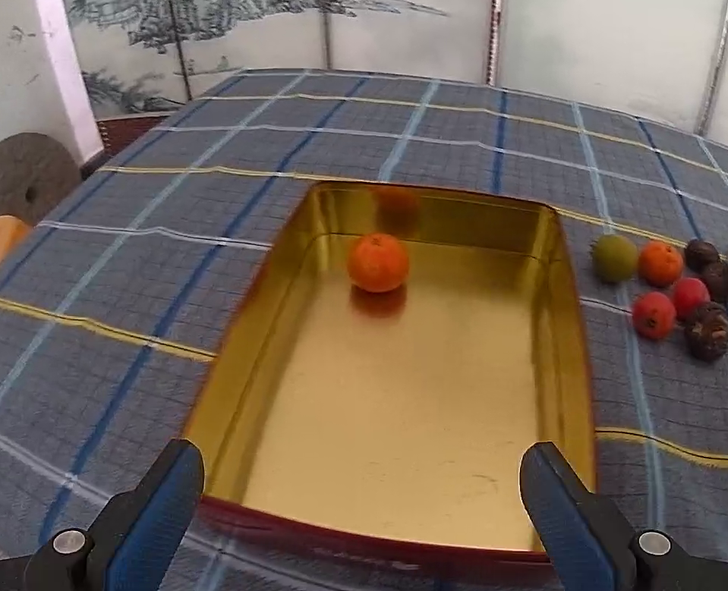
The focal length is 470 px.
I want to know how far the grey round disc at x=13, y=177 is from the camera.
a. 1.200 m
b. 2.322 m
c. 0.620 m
a
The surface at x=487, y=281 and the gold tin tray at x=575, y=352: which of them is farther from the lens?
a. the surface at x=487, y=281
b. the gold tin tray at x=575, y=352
a
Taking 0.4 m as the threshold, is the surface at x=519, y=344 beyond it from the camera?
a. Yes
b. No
b
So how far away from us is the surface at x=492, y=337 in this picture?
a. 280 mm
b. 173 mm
a
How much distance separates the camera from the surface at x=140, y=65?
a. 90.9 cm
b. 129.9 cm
b
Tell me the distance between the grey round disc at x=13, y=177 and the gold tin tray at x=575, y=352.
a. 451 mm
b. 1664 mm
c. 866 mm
b
